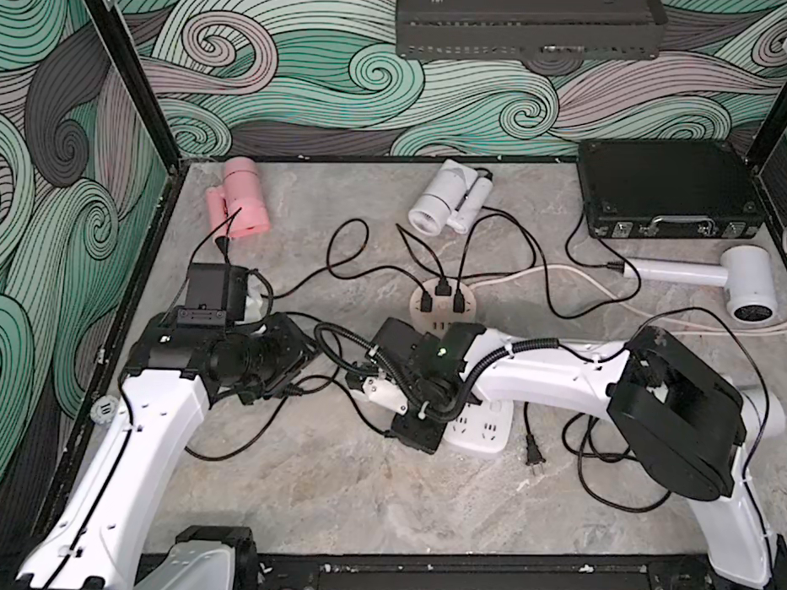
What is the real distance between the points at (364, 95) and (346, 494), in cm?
69.3
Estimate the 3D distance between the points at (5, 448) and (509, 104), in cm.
95.6
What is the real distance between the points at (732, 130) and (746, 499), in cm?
85.0
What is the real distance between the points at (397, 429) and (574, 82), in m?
0.707
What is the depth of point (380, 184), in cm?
120.3
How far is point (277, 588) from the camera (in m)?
0.743
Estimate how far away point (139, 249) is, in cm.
114.9
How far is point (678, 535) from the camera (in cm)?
79.8
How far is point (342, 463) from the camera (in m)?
0.854
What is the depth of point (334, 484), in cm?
83.9
